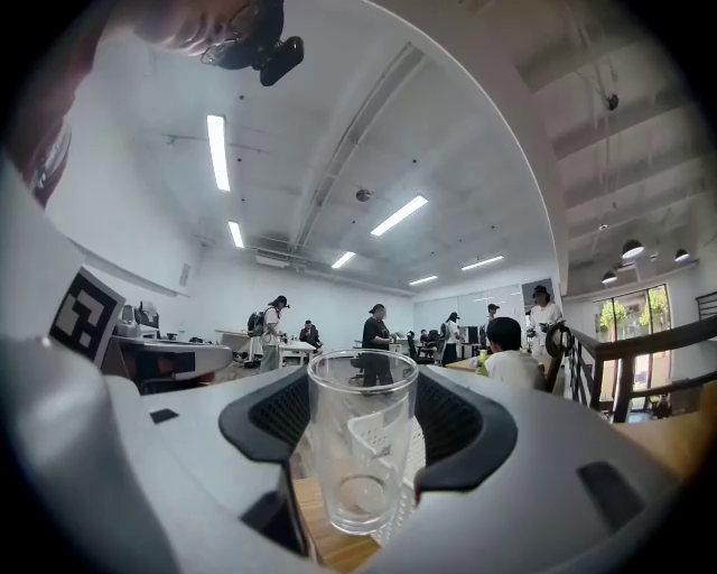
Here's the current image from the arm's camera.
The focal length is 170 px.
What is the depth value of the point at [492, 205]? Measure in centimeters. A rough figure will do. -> ~296cm
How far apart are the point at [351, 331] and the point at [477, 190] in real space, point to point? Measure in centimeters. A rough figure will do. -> ~540cm
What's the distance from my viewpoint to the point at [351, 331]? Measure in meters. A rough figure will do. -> ~5.84m
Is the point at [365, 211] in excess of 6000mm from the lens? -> no
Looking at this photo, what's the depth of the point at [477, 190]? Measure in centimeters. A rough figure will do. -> ~267cm
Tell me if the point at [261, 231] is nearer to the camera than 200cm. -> no
